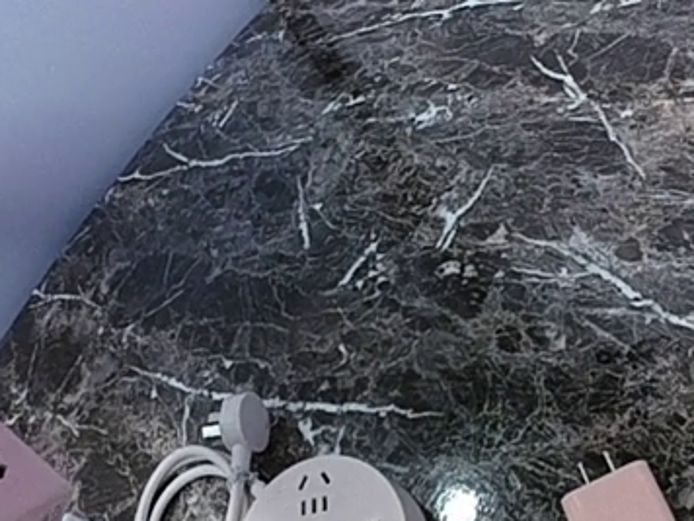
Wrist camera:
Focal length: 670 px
How far back from the lens is point column 548, row 196, in metres?
Around 0.403 metres
closer to camera: point column 310, row 6 or point column 496, row 22?
Point column 496, row 22
Is point column 141, row 237 further back in the scene than point column 488, row 496? (Y/N)
Y
Tell me the distance between point column 496, row 22 and point column 310, row 6. [metres]
Around 0.296 metres
What's the spatial distance between point column 488, row 496 and point column 381, row 69, in metres?
Around 0.414 metres
Camera distance of point column 381, row 69, in metres?
Around 0.599 metres
What depth would a depth sensor at the camera report for point column 82, row 291, in metres?
Around 0.636 metres
